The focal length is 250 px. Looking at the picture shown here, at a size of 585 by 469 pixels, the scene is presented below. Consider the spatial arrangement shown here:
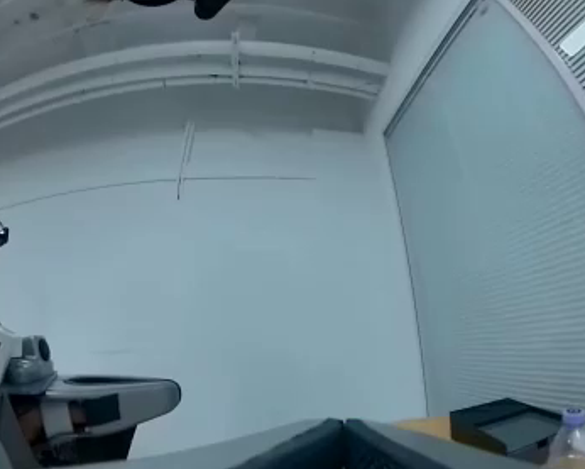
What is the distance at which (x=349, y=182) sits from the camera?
1.778 meters

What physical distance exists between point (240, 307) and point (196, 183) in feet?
2.869

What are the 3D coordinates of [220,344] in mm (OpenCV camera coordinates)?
(-410, 579, 1309)

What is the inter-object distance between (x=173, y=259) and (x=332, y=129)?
4.856 feet

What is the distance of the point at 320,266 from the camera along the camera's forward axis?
4.926ft

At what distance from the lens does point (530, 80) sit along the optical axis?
23.39 inches

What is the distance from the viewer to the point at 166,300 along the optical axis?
140.0 cm

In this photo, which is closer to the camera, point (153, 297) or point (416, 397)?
point (416, 397)

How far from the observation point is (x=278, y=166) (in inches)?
71.22

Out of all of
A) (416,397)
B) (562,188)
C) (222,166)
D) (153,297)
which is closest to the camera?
(562,188)

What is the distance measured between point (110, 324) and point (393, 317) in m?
1.672

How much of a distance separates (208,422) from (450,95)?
204.0cm

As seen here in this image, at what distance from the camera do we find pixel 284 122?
1998 millimetres

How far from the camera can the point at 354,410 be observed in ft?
3.767

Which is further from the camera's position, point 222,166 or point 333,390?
point 222,166

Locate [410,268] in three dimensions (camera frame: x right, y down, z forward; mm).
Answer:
(661, 176, 1332)

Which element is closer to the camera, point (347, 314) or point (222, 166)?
point (347, 314)

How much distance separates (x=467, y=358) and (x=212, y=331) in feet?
4.240

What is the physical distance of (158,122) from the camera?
76.40 inches

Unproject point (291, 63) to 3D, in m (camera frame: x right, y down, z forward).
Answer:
(-0.043, -1.143, 1.635)

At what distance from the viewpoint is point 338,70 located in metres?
1.684

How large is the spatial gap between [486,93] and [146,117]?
2.248 meters

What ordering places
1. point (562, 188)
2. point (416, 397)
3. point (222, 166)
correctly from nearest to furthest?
point (562, 188)
point (416, 397)
point (222, 166)
